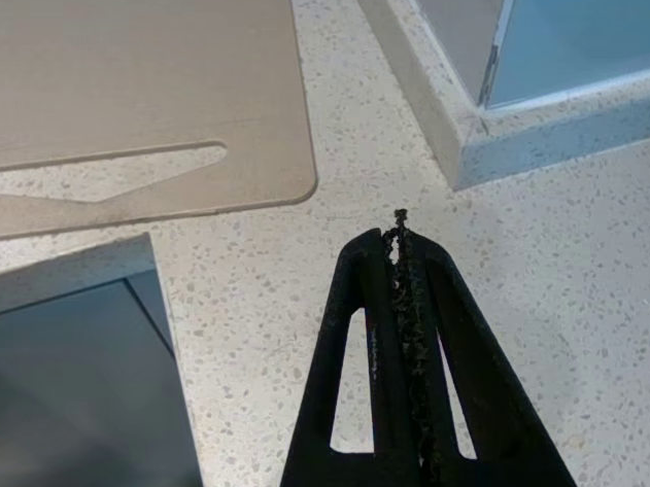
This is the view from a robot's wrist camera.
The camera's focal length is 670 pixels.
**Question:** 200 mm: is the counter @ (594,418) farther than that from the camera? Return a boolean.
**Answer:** True

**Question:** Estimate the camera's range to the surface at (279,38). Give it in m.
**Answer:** 0.406 m.

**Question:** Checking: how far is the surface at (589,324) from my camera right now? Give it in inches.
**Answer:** 12.3 in.

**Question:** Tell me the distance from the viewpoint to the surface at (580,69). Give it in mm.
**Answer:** 339 mm.

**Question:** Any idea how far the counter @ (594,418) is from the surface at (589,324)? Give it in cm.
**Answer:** 4.6 cm.

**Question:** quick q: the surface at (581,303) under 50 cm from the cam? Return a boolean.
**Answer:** True

